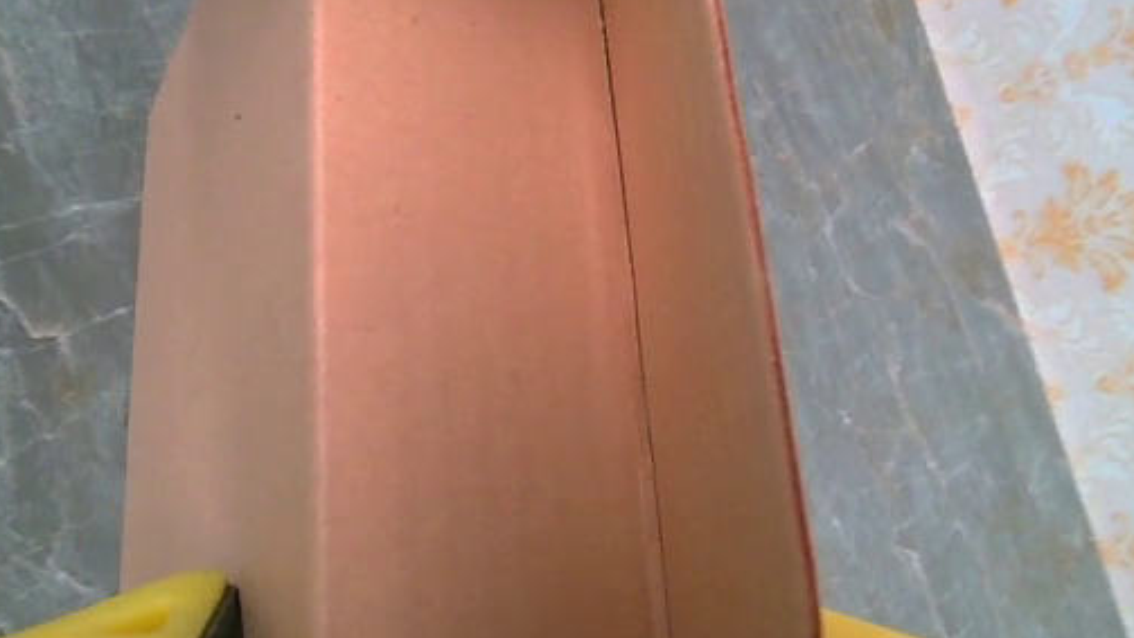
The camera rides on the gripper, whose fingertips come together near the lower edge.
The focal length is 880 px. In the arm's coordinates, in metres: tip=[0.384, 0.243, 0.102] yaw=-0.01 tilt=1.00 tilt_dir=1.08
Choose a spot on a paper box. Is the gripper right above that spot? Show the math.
Paper box: at (458, 323)
Where the gripper would land: (470, 623)
Error right in the picture ≈ -0.016 m
Error up in the picture ≈ 0.024 m
Picture right, in the arm's axes = (cos(yaw), sin(yaw)) = (cos(-0.01), sin(-0.01)) = (1.000, -0.010)
Picture up, in the arm's axes = (-sin(yaw), cos(yaw)) = (0.010, 1.000)
Move = error right × picture right + error up × picture up = -0.016 × (1.000, -0.010) + 0.024 × (0.010, 1.000) = (-0.016, 0.024) m
Goal = tip + move = (0.384, 0.243) + (-0.016, 0.024) = (0.368, 0.267) m
Length of the move = √((-0.016)² + 0.024²) = 0.029 m
Lined up (within 0.02 m)? 0.029 ≥ 0.02, so no
